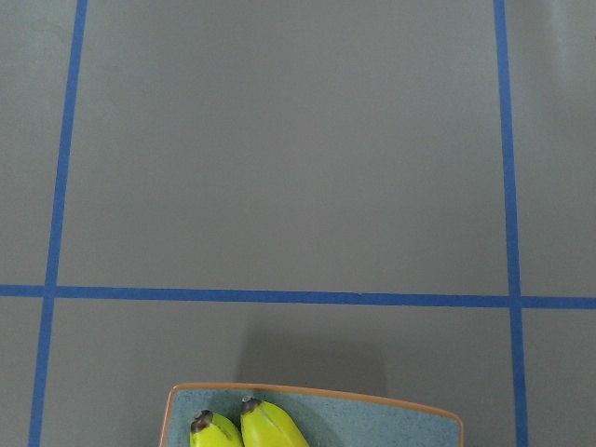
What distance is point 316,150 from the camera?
0.395 metres

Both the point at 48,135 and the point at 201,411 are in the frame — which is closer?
the point at 201,411

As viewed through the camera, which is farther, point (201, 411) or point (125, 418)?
point (125, 418)

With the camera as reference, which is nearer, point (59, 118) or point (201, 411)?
point (201, 411)

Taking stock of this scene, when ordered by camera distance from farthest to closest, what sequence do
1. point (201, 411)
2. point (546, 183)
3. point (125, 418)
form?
1. point (546, 183)
2. point (125, 418)
3. point (201, 411)

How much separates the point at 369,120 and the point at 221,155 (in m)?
0.140

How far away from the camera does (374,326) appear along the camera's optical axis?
0.373 m

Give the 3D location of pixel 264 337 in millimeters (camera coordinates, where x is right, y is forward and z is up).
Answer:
(-28, 372, -97)

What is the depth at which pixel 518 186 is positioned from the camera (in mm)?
388

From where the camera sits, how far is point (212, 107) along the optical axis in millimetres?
402

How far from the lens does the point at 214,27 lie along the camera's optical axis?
1.357 ft

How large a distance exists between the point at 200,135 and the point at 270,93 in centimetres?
7.6

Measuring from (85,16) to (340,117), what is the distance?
0.876ft

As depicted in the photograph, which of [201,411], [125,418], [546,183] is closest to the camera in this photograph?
[201,411]

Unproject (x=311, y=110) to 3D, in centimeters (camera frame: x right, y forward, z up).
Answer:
(1.2, 40.1, 10.7)

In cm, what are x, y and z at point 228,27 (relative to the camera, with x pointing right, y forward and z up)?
(-6.6, 41.3, 19.0)

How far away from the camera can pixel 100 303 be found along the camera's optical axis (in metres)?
0.378

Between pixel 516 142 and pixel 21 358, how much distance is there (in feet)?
1.569

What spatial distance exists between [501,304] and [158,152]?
0.334 m

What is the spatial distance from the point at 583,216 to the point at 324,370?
267 millimetres

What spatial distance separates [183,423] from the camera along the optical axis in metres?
0.304

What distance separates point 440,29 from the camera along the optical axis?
1.348ft

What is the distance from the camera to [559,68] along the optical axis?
404 millimetres
